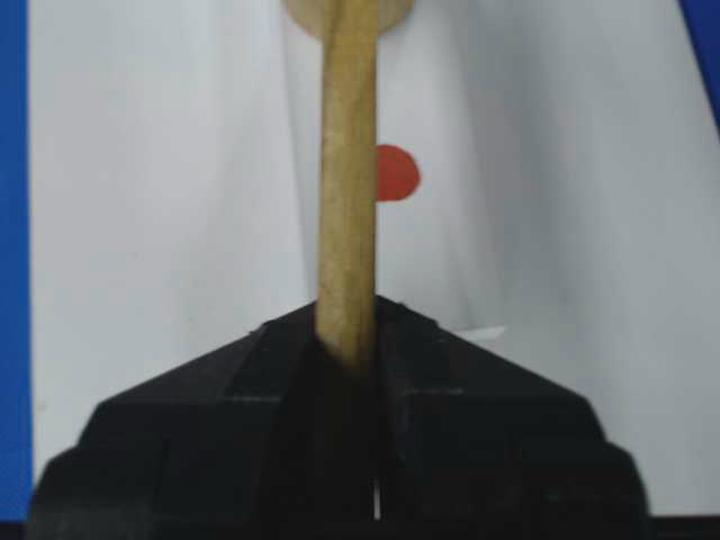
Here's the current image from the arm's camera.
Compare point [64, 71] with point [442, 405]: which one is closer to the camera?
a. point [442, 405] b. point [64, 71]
a
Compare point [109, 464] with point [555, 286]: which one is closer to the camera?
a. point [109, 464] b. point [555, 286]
a
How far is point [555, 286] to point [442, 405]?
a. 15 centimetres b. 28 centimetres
a
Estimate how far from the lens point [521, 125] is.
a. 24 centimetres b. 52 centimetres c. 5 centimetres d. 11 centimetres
a
